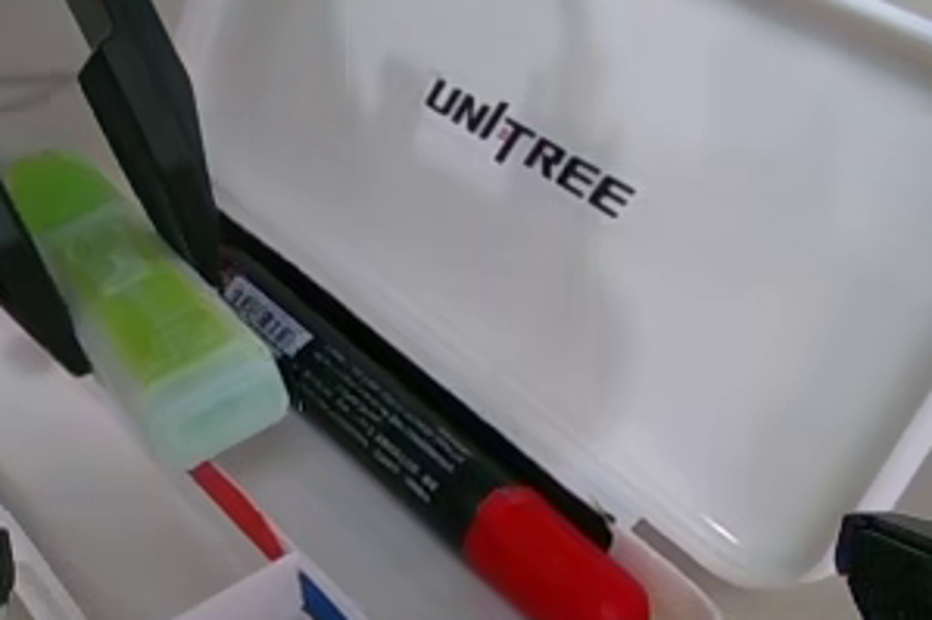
camera-to-red marker seen at (497, 521) distance	219 millimetres
the green highlighter width across	22 millimetres
depth reading for the green highlighter	203 millimetres
